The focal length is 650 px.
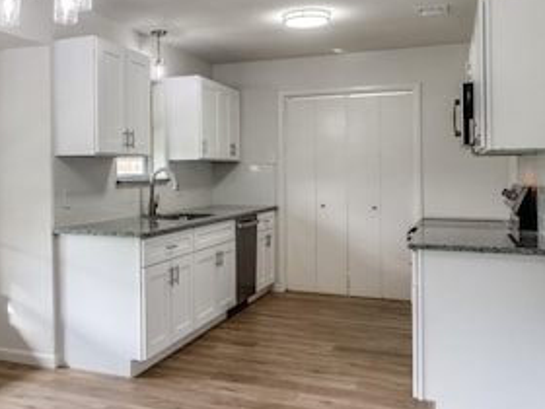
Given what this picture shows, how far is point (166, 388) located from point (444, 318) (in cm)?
161

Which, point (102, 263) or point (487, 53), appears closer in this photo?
point (487, 53)

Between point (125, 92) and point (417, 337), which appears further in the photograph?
point (125, 92)

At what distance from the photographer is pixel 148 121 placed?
16.4 feet

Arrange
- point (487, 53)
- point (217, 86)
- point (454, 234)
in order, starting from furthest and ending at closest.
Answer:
1. point (217, 86)
2. point (454, 234)
3. point (487, 53)

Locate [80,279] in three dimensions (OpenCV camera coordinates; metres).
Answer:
(-1.27, 0.50, 4.20)

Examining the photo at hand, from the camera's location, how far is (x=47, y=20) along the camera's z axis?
404cm

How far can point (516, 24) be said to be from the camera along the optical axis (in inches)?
128

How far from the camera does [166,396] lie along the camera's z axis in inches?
149

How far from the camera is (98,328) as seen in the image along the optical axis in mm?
4159

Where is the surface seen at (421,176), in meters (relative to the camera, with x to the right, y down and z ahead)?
(1.37, -0.29, 6.58)

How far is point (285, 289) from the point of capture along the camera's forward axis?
698 cm

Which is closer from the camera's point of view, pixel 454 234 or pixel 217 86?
pixel 454 234

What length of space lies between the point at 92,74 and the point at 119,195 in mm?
1307

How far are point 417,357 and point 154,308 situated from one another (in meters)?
1.60

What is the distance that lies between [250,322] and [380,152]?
2.23m

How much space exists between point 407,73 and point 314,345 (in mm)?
2964

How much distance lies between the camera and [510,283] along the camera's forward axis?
342 cm

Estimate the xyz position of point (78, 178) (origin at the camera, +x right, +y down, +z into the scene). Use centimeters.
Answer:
(-140, -19, 454)

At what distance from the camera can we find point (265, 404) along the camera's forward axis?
3736 millimetres

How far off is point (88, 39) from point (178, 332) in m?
2.09

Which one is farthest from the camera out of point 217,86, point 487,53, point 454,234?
point 217,86

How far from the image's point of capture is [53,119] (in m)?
4.14
